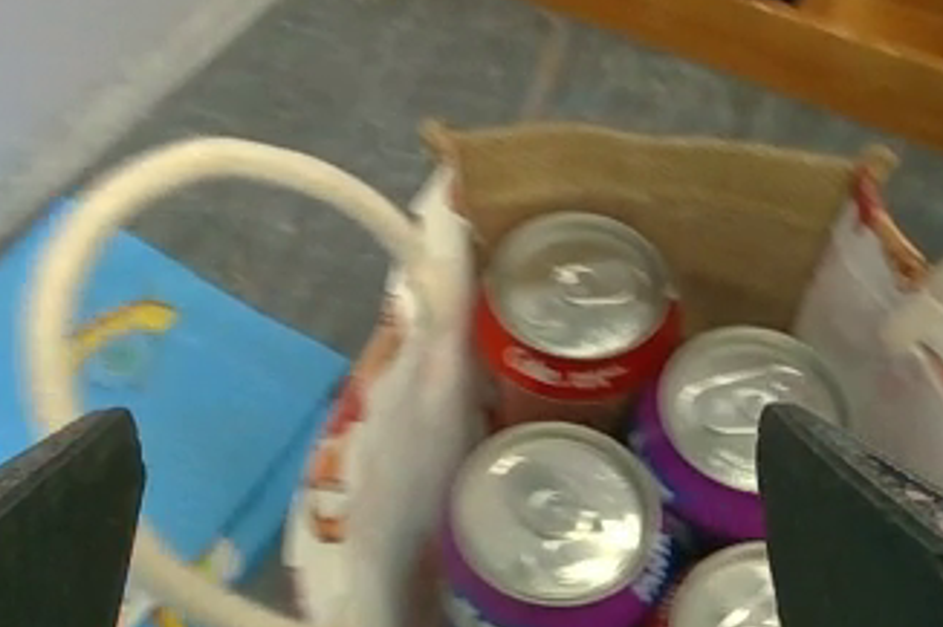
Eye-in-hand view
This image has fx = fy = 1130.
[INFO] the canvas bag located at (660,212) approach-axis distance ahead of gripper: 16.2 cm
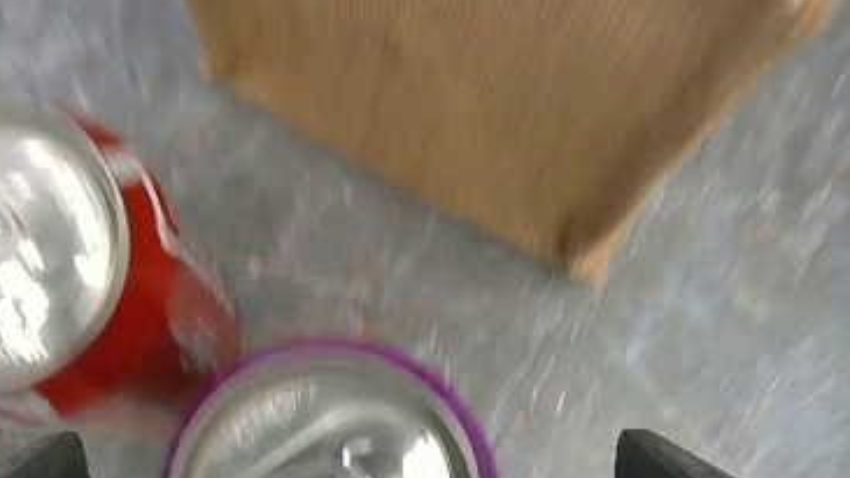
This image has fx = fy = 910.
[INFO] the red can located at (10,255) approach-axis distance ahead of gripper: 3.5 cm
